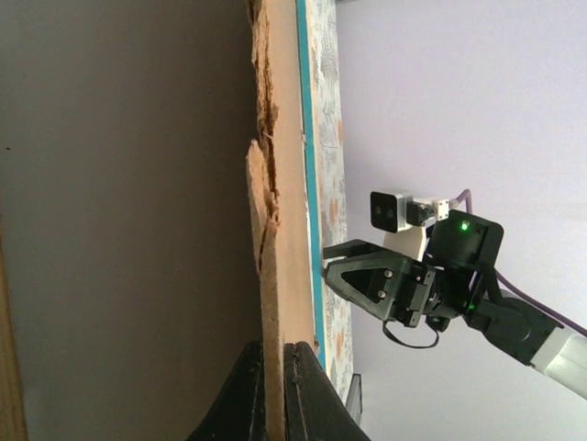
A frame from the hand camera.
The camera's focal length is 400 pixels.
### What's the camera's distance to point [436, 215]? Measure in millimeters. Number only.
415

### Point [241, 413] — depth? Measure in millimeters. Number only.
60

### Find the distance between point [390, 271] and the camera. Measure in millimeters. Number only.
397

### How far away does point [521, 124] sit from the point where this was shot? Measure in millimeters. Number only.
681

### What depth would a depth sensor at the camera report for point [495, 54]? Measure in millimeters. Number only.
676

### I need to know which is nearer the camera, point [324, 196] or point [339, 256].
point [339, 256]

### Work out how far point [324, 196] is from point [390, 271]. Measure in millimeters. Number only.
155

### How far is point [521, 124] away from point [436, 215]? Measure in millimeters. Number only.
386

